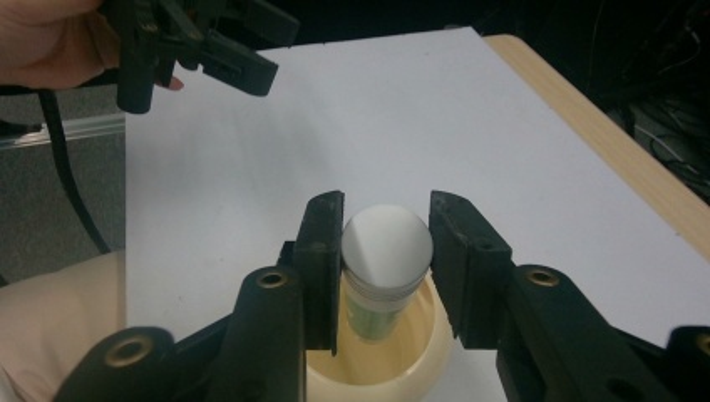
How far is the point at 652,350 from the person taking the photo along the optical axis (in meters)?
0.062

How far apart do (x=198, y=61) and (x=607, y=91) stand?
5.519 ft

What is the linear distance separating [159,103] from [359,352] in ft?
1.211

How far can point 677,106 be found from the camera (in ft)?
5.069

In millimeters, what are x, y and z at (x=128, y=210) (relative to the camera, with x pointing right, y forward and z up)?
(-201, 321, -9)

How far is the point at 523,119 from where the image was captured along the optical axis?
44.2cm

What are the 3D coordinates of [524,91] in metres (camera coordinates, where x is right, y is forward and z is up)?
(0.225, 0.479, 0.144)

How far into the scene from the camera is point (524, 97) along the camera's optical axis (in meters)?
0.469

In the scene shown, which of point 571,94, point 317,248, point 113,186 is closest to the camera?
point 317,248

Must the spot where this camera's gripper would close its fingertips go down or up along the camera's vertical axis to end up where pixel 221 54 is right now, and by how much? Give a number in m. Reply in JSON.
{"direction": "up", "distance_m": 0.089}

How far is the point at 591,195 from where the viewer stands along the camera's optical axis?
0.377 metres

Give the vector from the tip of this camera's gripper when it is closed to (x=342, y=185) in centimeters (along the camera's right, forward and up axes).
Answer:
(-2.1, 24.6, 2.2)

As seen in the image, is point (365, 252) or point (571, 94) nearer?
point (365, 252)

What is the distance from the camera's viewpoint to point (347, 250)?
0.094 m

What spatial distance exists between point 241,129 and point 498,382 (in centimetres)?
33.3

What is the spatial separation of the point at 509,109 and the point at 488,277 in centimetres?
43.2

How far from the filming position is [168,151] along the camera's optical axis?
365 millimetres

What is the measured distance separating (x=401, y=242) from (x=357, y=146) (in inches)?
11.99

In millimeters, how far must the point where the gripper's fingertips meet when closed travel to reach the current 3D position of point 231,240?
231

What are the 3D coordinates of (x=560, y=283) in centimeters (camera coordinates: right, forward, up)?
(3.9, 6.8, -1.6)

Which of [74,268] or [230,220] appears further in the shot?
[74,268]

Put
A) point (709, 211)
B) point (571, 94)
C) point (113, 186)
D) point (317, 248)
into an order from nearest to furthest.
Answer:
point (317, 248) → point (709, 211) → point (571, 94) → point (113, 186)

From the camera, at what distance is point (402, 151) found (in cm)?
39.3

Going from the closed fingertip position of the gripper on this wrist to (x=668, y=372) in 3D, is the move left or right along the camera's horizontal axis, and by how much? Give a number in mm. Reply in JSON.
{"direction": "right", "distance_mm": 42}

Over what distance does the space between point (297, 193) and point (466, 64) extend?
321 millimetres

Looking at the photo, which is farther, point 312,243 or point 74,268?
point 74,268

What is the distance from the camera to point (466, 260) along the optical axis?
0.076 m
